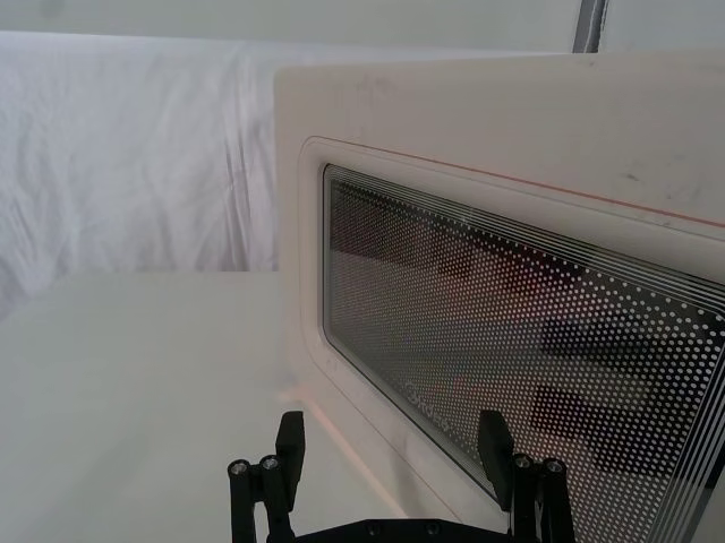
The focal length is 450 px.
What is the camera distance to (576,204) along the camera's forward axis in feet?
0.515

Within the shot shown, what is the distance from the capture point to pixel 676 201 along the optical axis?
4.75 inches

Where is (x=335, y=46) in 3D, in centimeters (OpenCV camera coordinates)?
(-4.1, -30.9, 61.1)

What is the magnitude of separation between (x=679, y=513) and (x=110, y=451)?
337 mm

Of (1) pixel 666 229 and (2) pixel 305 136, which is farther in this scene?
(2) pixel 305 136

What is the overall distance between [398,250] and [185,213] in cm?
51.7

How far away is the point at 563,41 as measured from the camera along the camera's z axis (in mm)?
844

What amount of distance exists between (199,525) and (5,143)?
0.608 m

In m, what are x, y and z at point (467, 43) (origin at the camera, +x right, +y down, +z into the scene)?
(0.189, -0.429, 0.833)

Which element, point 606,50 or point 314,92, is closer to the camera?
point 314,92

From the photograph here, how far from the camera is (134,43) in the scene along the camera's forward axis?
57.9cm

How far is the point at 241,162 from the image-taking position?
2.101ft

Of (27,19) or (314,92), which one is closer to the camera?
(314,92)

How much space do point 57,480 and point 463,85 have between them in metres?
0.344

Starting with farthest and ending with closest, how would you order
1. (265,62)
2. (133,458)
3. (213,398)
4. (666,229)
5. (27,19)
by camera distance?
(27,19) > (265,62) > (213,398) > (133,458) > (666,229)

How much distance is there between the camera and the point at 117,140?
614mm

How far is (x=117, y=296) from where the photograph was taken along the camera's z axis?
53.3cm

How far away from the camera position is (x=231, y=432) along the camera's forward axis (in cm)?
33.8

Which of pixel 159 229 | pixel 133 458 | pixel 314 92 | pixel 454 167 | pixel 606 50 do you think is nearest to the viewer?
pixel 454 167

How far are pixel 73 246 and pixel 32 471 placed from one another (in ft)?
1.474

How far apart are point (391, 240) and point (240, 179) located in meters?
0.472

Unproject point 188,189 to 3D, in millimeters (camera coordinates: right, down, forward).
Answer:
(-257, -120, 647)

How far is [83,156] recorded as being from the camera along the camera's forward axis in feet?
2.025
